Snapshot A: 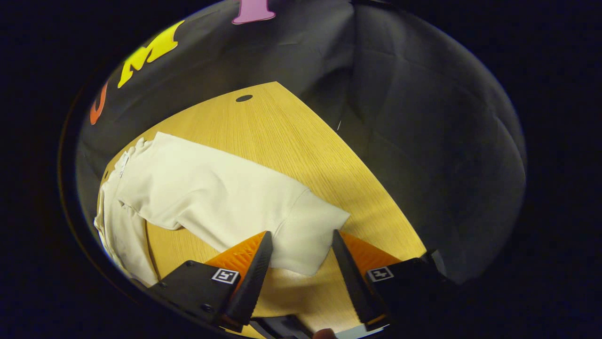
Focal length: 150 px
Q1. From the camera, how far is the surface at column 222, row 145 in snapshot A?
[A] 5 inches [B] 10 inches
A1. B

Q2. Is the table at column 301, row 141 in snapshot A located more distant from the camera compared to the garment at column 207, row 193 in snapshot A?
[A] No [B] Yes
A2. B

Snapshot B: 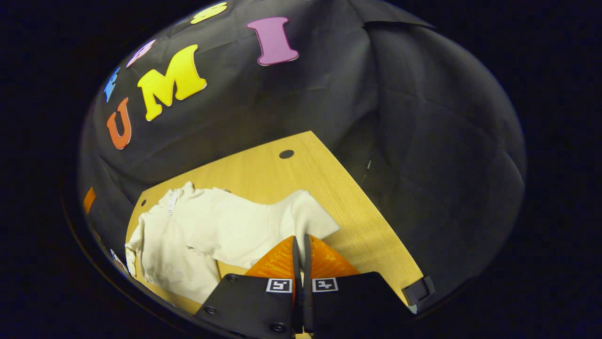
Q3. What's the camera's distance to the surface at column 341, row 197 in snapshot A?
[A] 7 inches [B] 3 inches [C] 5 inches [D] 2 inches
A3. A

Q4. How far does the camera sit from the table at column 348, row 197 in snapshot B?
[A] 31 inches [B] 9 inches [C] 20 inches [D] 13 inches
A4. D

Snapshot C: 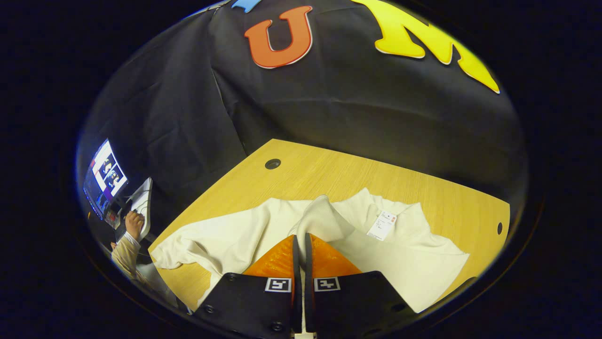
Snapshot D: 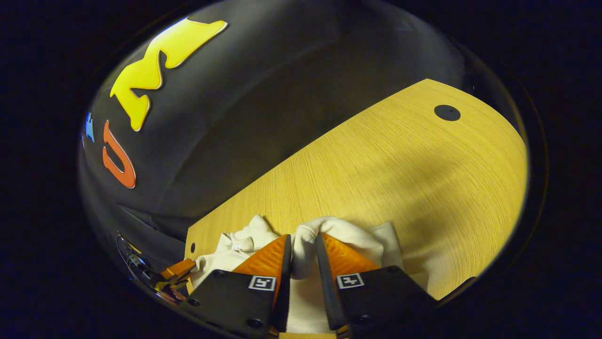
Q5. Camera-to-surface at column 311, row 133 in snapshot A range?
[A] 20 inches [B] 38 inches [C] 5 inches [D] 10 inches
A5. D

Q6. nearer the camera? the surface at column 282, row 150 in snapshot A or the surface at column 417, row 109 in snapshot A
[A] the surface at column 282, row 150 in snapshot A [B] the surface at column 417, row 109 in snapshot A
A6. A

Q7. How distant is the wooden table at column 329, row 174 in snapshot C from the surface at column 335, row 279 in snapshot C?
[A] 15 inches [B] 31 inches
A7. A

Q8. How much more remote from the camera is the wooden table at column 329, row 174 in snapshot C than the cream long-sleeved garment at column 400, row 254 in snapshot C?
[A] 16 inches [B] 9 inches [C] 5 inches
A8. B

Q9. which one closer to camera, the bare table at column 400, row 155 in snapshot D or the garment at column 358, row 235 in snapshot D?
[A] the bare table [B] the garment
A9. B

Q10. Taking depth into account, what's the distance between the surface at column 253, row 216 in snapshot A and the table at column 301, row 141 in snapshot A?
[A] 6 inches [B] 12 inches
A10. A

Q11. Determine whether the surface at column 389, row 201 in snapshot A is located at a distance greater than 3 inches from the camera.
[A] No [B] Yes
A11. B

